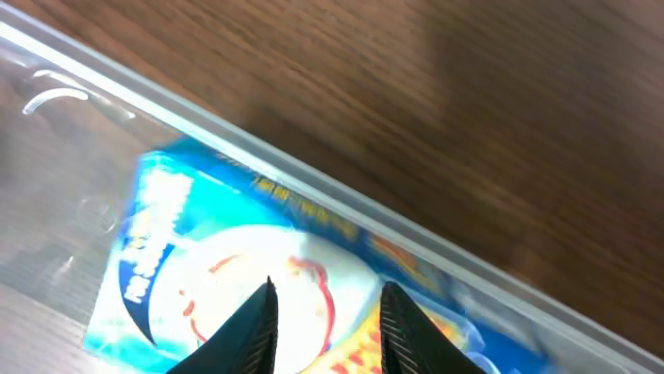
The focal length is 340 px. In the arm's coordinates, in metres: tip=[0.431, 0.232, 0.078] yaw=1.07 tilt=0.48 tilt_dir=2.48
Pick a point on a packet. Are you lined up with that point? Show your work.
Packet: at (181, 278)
Where the gripper would land: (316, 257)
Error right in the image ≈ -0.048 m
Error up in the image ≈ 0.004 m
Image right, in the arm's axes = (cos(yaw), sin(yaw)) = (cos(1.07), sin(1.07)) = (0.480, 0.877)
Image up, in the arm's axes = (-sin(yaw), cos(yaw)) = (-0.877, 0.480)
Move = error right * image right + error up * image up = -0.048 * (0.480, 0.877) + 0.004 * (-0.877, 0.480) = (-0.027, -0.040) m
New position = tip + move = (0.431, 0.232) + (-0.027, -0.040) = (0.404, 0.192) m
Distance to move = sqrt((-0.027)^2 + (-0.040)^2) = 0.048 m
Lined up (within 0.02 m)? 0.048 >= 0.02, so no
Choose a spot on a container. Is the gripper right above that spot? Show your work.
Container: at (88, 114)
Where the gripper would land: (316, 257)
Error right in the image ≈ -0.118 m
Error up in the image ≈ 0.074 m
Image right, in the arm's axes = (cos(yaw), sin(yaw)) = (cos(1.07), sin(1.07)) = (0.480, 0.877)
Image up, in the arm's axes = (-sin(yaw), cos(yaw)) = (-0.877, 0.480)
Move = error right * image right + error up * image up = -0.118 * (0.480, 0.877) + 0.074 * (-0.877, 0.480) = (-0.122, -0.068) m
New position = tip + move = (0.431, 0.232) + (-0.122, -0.068) = (0.309, 0.164) m
Distance to move = sqrt((-0.122)^2 + (-0.068)^2) = 0.140 m
Lined up (within 0.02 m)? 0.140 >= 0.02, so no
